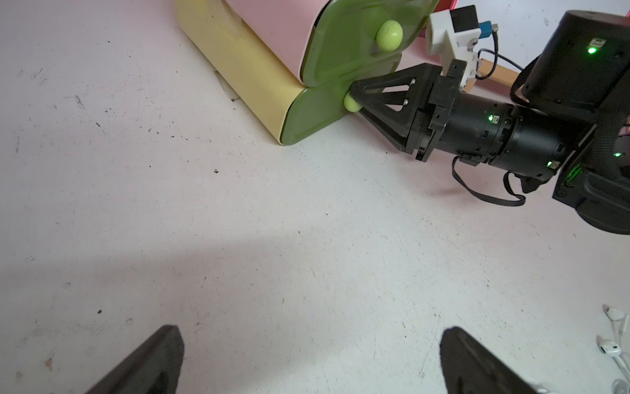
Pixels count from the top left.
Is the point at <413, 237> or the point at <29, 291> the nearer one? the point at <29, 291>
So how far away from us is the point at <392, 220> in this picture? approx. 0.284m
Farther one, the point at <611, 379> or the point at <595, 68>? the point at <611, 379>
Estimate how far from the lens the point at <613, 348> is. approx. 0.283m
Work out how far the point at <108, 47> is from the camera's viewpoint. approx. 0.275m
